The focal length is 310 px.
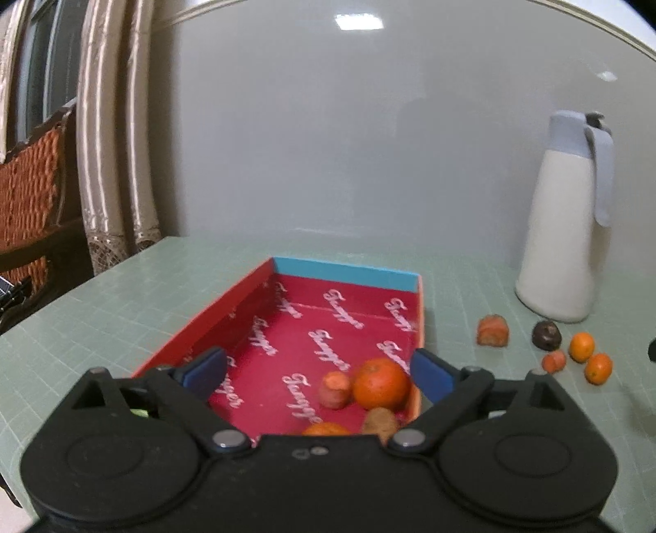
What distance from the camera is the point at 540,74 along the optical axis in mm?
329

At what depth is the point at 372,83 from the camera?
0.434m

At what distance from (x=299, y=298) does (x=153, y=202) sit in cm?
46.4

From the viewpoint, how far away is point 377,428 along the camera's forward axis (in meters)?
0.162

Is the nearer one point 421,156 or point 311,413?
point 311,413

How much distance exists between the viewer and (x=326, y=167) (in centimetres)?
51.5

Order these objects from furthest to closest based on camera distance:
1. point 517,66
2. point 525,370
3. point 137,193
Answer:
1. point 137,193
2. point 517,66
3. point 525,370

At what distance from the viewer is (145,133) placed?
0.520 m

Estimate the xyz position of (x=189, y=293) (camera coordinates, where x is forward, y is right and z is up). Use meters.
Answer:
(0.378, -0.174, -0.021)

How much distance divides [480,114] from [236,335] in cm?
48.9

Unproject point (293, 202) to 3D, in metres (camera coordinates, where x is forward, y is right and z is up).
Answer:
(0.559, -0.051, 0.141)

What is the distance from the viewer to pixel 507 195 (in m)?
0.438

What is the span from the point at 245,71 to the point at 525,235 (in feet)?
1.989

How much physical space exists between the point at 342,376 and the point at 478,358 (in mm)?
144

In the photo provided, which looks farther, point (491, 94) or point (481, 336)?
point (491, 94)

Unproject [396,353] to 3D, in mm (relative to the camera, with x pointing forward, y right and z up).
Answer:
(271, 71, -70)

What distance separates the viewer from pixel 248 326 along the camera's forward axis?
296 mm

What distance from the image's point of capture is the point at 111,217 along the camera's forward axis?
528mm

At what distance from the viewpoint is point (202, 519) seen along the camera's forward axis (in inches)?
1.39

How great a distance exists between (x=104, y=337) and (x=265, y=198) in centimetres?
39.4

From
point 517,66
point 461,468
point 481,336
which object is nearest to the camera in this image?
point 461,468

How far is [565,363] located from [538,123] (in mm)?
401

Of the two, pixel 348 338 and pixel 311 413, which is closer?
pixel 311 413
